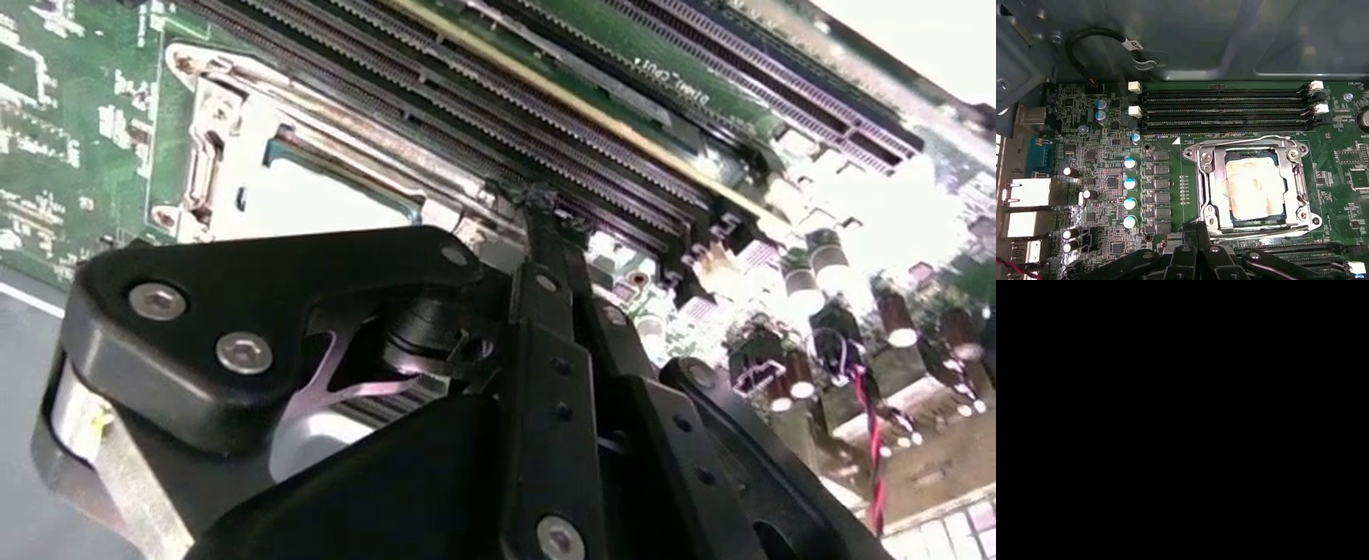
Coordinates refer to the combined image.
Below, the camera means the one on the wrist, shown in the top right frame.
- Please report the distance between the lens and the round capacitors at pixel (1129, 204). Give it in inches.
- 6.3 in
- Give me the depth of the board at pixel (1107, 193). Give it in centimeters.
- 17.0 cm
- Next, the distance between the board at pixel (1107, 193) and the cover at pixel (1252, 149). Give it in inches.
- 4.5 in
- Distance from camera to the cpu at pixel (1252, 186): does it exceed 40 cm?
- No
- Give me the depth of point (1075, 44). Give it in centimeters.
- 14.4 cm
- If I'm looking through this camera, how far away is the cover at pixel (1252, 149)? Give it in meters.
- 0.180 m
